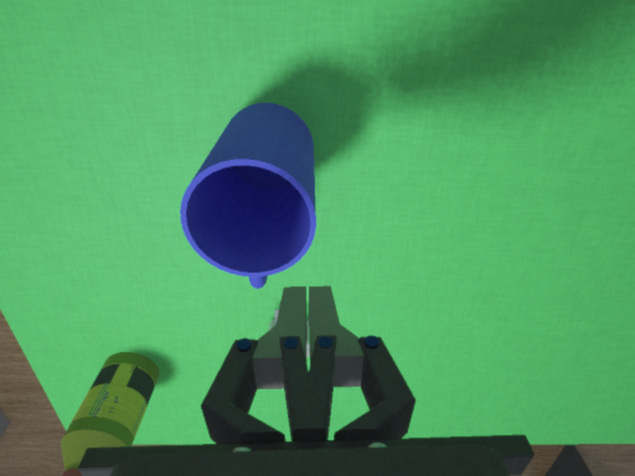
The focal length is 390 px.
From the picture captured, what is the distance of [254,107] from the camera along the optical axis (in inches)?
10.59

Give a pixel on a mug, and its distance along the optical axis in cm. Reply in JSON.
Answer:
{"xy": [254, 200], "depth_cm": 29.0}

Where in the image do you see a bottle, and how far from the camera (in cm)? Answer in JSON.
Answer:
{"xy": [111, 408], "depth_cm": 35.7}

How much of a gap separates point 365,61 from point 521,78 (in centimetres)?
11.2

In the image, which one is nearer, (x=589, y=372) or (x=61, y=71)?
(x=61, y=71)

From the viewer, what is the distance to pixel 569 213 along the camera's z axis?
13.05 inches

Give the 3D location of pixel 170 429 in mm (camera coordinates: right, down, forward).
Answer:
(-186, 242, 487)

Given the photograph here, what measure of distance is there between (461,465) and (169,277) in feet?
1.047

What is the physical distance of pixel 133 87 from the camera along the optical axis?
271mm

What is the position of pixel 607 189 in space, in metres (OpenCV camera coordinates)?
(0.240, -0.041, 0.320)

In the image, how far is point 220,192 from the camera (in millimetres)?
261

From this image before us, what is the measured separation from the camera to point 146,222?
328 mm

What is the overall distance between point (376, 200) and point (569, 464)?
7.254 feet

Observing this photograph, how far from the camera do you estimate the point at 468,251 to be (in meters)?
0.350

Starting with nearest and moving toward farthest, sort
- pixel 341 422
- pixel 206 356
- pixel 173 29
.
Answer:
pixel 173 29
pixel 206 356
pixel 341 422

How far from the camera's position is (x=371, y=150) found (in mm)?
298

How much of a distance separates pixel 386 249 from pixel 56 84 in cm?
28.2

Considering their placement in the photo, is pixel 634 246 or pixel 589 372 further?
pixel 589 372

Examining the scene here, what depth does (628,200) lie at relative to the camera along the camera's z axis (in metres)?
0.326
